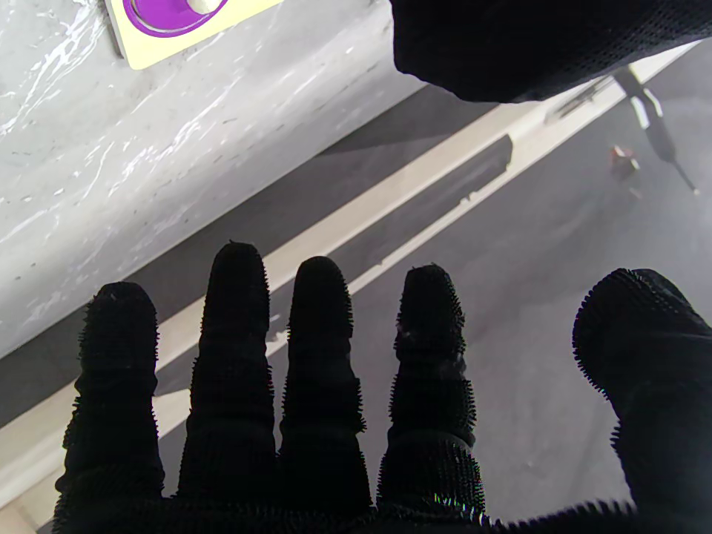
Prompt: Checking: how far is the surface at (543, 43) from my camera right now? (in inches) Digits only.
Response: 6.5

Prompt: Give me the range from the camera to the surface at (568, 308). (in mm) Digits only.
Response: 652

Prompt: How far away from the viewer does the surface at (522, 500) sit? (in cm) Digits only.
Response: 59.4

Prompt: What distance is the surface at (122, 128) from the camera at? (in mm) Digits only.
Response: 190

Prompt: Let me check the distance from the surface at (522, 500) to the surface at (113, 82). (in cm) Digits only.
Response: 68.3

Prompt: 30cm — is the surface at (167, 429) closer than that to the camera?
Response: No

